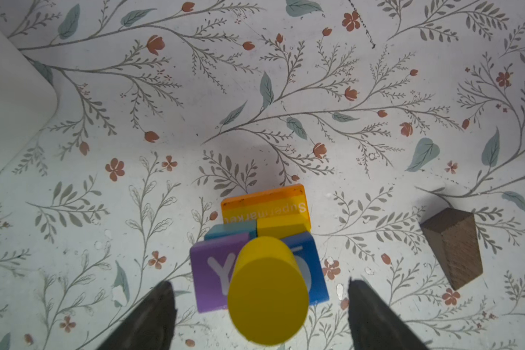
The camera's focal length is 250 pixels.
Q1. How far ahead of the fingertips is the yellow block at pixel (281,228), measured along the gripper's pointing direction?
A1. About 0.044 m along the axis.

Q2. What's the image-vertical offset of the yellow cylinder at pixel (267,290) from the gripper's line in the wrist camera?
A2. 0.006 m up in the tool frame.

Q3. Check: the blue cube at pixel (313,276) lies to the left of the end effector?
A3. no

Q4. How much reach is still needed along the approach axis to get level with the blue cube at pixel (313,276)?
A4. Approximately 0.021 m.

